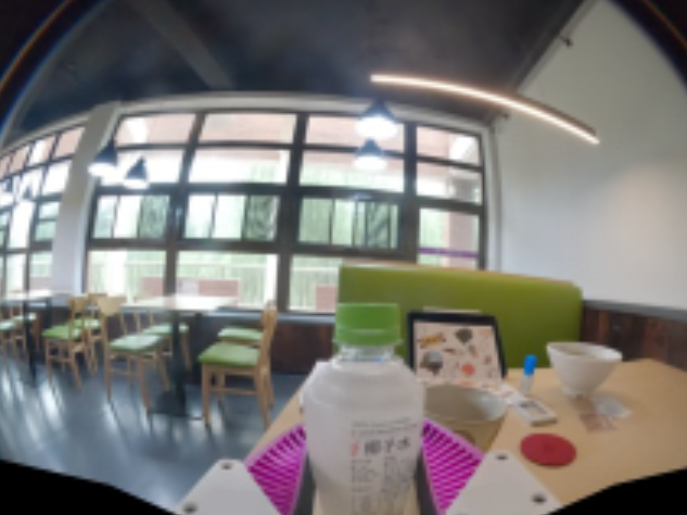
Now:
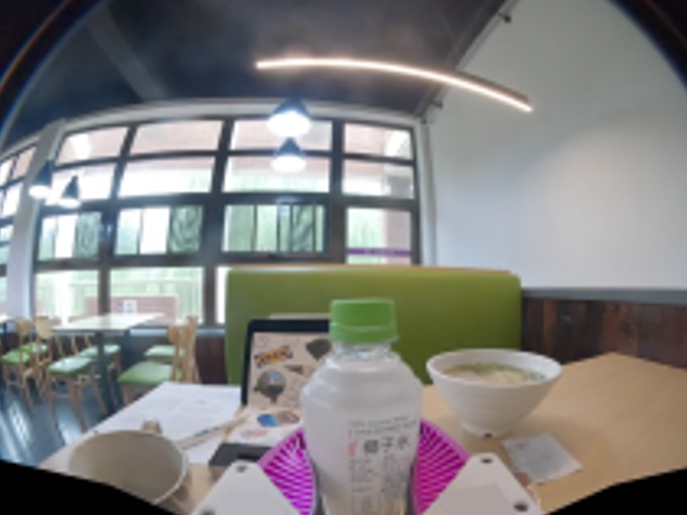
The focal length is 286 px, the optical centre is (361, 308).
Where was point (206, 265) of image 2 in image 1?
[282, 254]
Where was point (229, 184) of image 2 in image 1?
[304, 177]
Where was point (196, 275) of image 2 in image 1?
[268, 262]
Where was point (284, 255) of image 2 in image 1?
[360, 250]
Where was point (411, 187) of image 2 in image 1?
[480, 192]
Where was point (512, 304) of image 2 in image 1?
[573, 312]
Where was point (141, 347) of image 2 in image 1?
[214, 328]
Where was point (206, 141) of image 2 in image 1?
[281, 134]
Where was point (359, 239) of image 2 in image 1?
[430, 239]
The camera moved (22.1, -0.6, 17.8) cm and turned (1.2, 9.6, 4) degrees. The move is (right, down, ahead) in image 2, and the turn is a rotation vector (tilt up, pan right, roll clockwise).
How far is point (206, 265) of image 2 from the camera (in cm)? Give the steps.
Match in image 1: (282, 254)
Lens distortion: too large to triangulate
Depth by eye ~ 263.7 cm
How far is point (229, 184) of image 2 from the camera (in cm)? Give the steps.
Match in image 1: (304, 177)
Lens distortion: too large to triangulate
Depth by eye ~ 264.8 cm
